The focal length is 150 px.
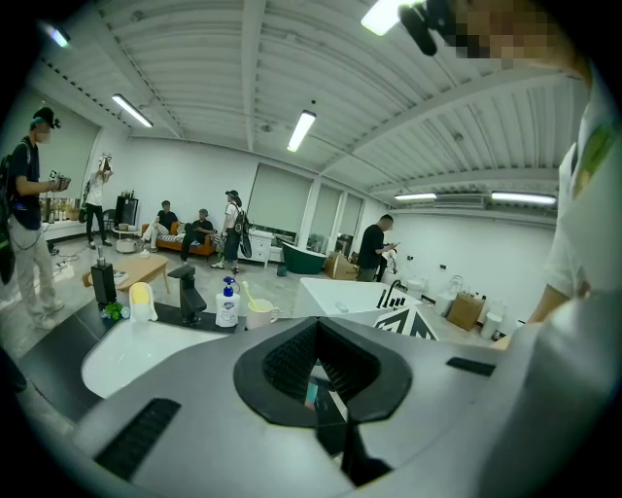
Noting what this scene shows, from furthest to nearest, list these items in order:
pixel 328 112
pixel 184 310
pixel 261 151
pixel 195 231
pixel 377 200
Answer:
1. pixel 377 200
2. pixel 261 151
3. pixel 195 231
4. pixel 328 112
5. pixel 184 310

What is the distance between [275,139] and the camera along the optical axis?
2.740 m

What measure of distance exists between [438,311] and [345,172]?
4.129 m

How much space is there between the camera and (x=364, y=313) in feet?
3.691

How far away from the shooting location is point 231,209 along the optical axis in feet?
7.681

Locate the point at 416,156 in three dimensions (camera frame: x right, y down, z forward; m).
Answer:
(1.838, -1.621, 2.045)

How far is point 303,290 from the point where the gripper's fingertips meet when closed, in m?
1.376

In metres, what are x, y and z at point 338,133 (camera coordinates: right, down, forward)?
(0.443, -1.980, 2.169)

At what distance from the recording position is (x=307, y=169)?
3.671m

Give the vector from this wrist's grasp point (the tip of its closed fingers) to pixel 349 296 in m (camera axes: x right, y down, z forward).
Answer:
(0.347, 0.432, 1.267)

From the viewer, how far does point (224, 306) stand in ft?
1.246

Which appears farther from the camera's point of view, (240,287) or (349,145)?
(349,145)

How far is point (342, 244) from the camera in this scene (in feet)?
15.194

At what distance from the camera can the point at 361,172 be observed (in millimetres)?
3434

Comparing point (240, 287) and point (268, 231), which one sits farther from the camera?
point (268, 231)

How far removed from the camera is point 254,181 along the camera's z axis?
11.334ft

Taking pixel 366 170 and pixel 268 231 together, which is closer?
pixel 366 170

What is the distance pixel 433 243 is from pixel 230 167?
577.5 centimetres

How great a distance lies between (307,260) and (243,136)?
325.2 cm

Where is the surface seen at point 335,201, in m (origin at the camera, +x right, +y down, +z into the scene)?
(0.689, -1.384, 4.351)

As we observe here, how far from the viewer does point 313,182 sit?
3967 mm

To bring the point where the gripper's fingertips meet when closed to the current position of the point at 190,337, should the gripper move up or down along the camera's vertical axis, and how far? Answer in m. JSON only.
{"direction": "down", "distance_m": 0.210}

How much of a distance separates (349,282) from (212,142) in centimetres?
419.6

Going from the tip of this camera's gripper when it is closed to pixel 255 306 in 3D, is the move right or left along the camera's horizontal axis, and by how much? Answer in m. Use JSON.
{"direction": "left", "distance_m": 0.192}

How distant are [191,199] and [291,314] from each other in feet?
11.385

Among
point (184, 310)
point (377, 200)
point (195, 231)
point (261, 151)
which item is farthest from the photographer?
point (377, 200)

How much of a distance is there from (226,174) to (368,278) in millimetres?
3893
